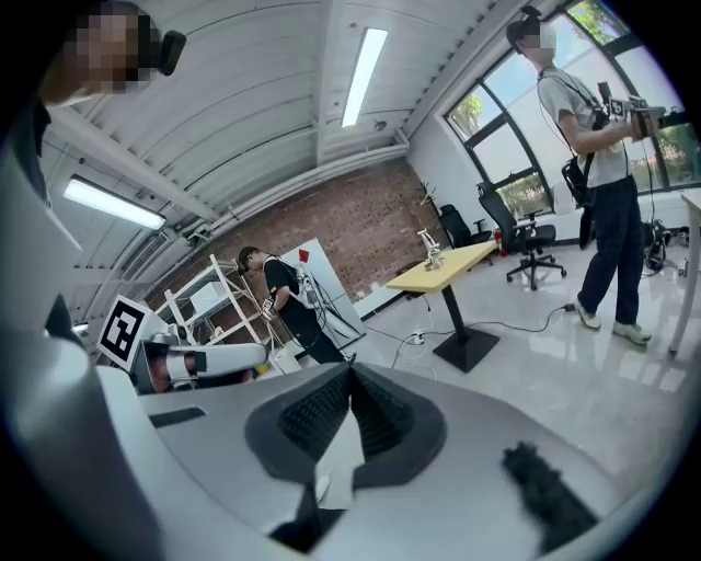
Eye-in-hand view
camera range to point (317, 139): 70.4 inches
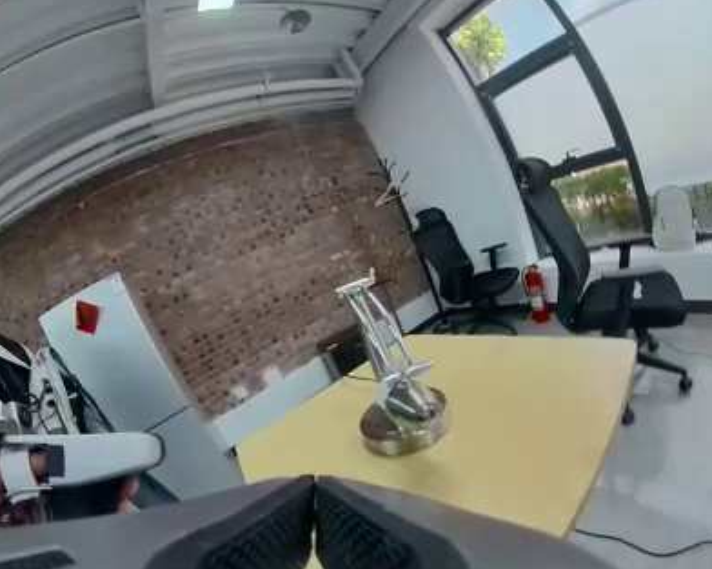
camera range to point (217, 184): 81.2 inches
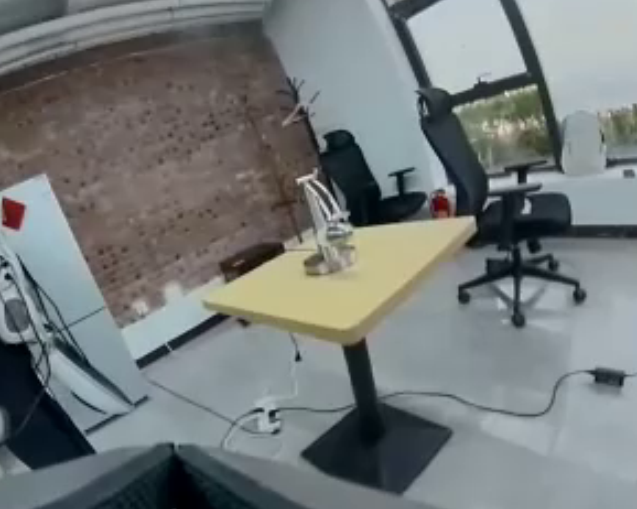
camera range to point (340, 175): 112.7 inches
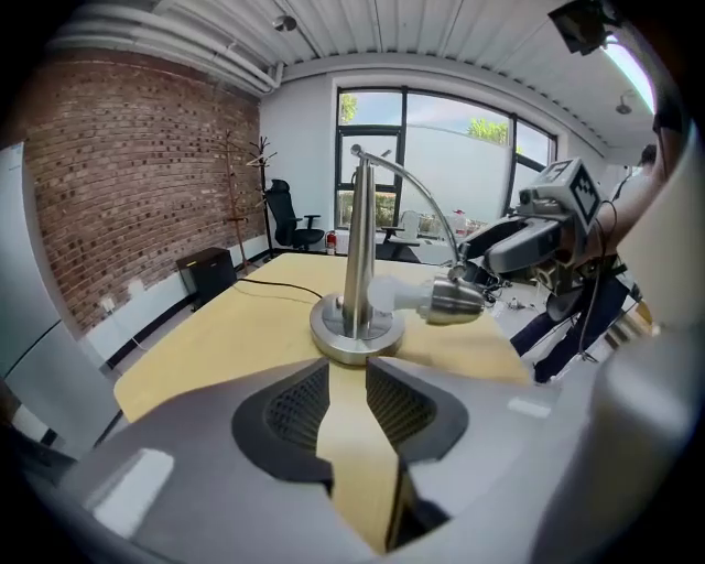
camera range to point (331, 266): 19.7 inches
